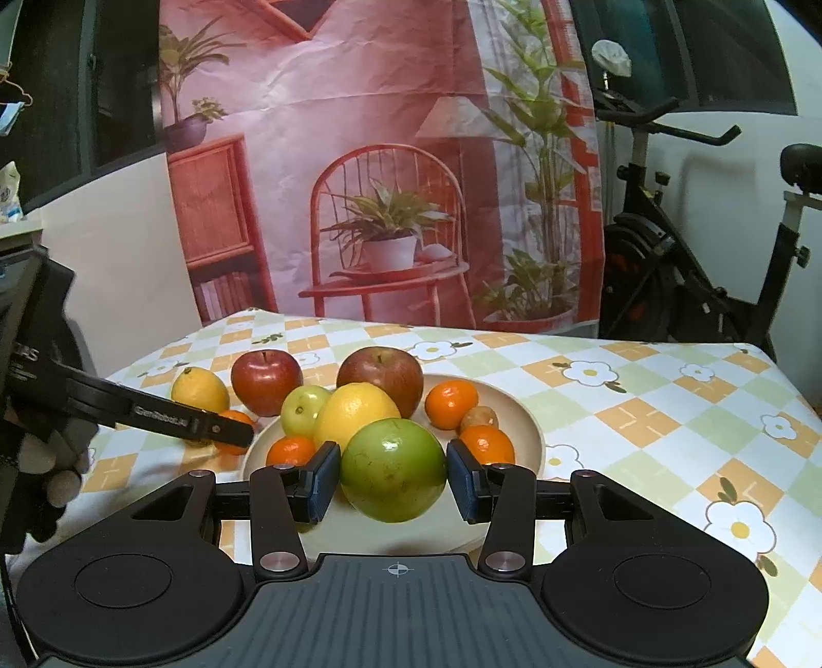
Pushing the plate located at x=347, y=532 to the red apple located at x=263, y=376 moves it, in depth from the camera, farther
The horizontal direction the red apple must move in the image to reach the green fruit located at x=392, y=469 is right.
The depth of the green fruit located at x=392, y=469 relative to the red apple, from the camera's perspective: closer.
